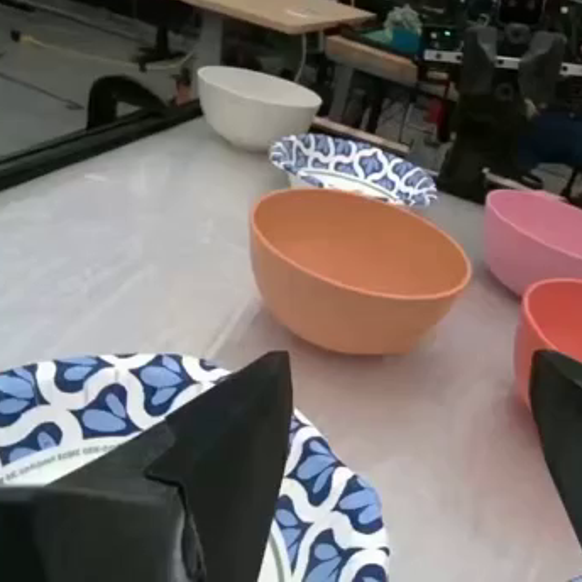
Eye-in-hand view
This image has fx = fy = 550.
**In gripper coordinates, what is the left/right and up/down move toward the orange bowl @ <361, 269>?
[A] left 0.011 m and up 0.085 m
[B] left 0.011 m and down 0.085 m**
B

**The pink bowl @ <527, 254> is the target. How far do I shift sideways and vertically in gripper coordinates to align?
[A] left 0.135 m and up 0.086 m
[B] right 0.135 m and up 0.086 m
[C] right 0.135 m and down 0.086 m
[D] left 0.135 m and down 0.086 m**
C

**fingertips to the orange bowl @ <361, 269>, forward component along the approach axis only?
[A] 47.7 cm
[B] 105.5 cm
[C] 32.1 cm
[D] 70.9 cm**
C

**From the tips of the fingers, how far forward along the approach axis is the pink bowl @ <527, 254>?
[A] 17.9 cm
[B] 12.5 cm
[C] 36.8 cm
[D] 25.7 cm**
C

